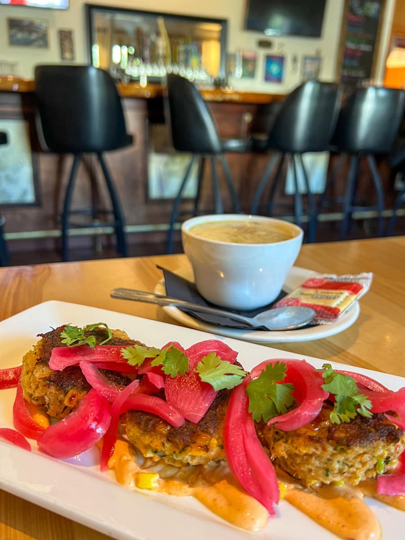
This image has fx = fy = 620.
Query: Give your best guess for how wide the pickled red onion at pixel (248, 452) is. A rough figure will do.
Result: It's about 2 cm across.
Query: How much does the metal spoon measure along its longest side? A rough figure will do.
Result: Estimated 15 cm.
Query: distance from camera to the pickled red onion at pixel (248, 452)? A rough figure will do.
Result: The pickled red onion at pixel (248, 452) sits about 34 cm away.
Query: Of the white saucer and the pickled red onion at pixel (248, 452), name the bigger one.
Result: The white saucer wins.
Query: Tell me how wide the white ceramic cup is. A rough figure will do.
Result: Best guess: 8 cm.
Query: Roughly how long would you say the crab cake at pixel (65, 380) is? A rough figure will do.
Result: Maybe 8 cm.
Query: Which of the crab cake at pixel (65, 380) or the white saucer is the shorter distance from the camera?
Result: Going with the crab cake.
